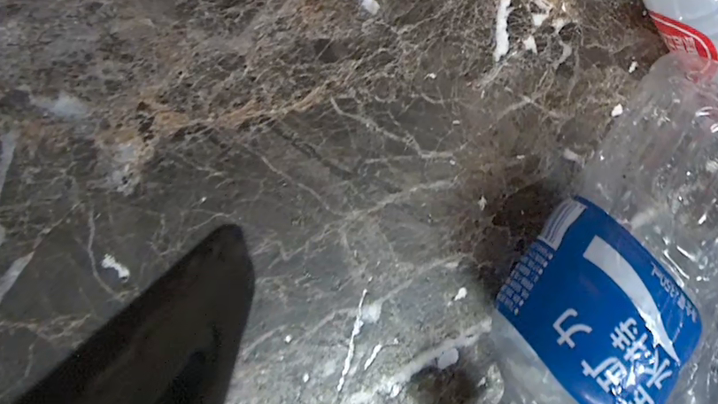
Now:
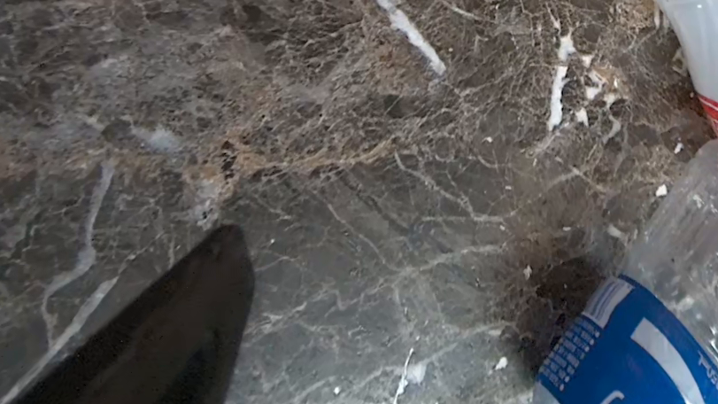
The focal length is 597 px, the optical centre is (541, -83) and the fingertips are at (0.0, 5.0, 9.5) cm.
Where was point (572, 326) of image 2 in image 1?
[528, 251]
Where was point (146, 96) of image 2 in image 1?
[43, 63]
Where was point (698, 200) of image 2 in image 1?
[652, 116]
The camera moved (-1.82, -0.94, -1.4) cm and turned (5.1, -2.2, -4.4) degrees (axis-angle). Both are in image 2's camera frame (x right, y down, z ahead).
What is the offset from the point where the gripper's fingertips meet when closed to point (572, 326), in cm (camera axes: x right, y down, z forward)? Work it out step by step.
Match in image 1: (528, 251)
Lens distortion: small
With the camera's turn undone = (528, 251) rotated by (-5.1, 2.2, 4.4) degrees = (522, 323)
Disparity in x = 522 - 572 = -50 px
Pixels from centre = 522 - 541 = -19 px
Depth = (focal length · move right - pixels from centre · move ahead) / disparity = (597 · (-1.82) - (-19) · (-1.4)) / (-50) = (-1086.54 - 26.6) / (-50) = -1113.14 / (-50) = 22.3 cm
Right of the camera ≈ 1.2 cm
Down from the camera ≈ 14.3 cm
From the fingertips = (right, down, depth) - fingertips = (1.2, 14.3, 22.3) - (0.0, 5.0, 9.5) = (1.2, 9.3, 12.8) cm
Would the fingertips close on that exact spot? no
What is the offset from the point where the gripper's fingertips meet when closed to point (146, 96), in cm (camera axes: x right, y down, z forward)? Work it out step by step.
Match in image 1: (43, 63)
Lens distortion: small
With the camera's turn undone = (43, 63) rotated by (-5.1, 2.2, 4.4) degrees = (58, 77)
Disparity in x = 58 - 146 = -88 px
Pixels from centre = 58 - 541 = -483 px
Depth = (focal length · move right - pixels from centre · move ahead) / disparity = (597 · (-1.82) - (-483) · (-1.4)) / (-88) = (-1086.54 - 676.2) / (-88) = -1762.74 / (-88) = 20.0 cm
Right of the camera ≈ -13.2 cm
Down from the camera ≈ 5.7 cm
From the fingertips = (right, down, depth) - fingertips = (-13.2, 5.7, 20.0) - (0.0, 5.0, 9.5) = (-13.2, 0.7, 10.5) cm
Would the fingertips close on that exact spot? no
